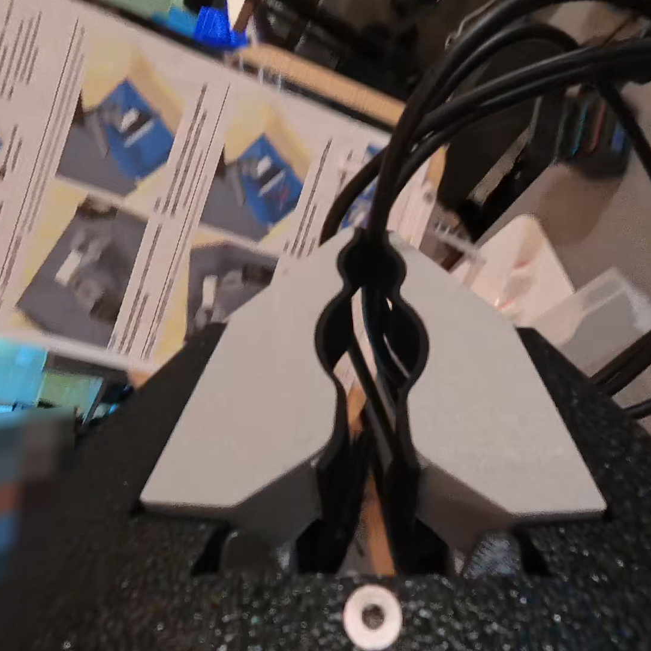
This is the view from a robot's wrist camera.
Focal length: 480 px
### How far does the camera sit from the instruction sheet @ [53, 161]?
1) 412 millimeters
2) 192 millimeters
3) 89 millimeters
1)

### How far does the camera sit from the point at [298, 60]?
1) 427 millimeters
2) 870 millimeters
1)

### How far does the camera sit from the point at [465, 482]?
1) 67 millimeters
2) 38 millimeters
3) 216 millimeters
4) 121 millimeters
1)

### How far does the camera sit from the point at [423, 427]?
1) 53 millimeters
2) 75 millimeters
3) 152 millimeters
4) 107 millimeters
2)

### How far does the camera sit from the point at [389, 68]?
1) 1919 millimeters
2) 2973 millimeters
1)

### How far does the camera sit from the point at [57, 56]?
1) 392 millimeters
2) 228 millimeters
1)

